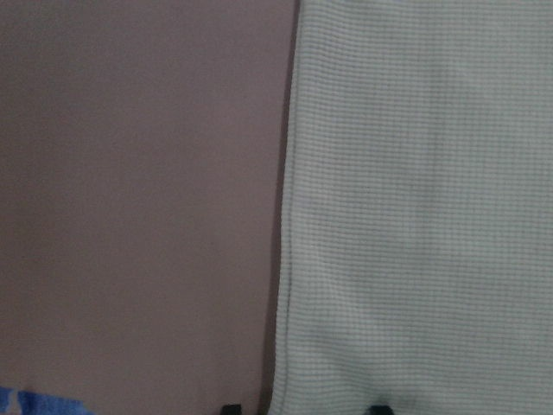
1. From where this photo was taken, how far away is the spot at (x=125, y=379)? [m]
0.155 m
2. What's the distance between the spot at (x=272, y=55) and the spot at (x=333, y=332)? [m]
0.107 m
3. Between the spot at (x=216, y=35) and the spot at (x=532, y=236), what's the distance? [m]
0.140 m
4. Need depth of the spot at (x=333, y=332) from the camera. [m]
0.147 m
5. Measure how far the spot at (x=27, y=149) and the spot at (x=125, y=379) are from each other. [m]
0.098 m
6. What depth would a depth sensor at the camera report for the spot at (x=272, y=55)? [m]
0.154 m
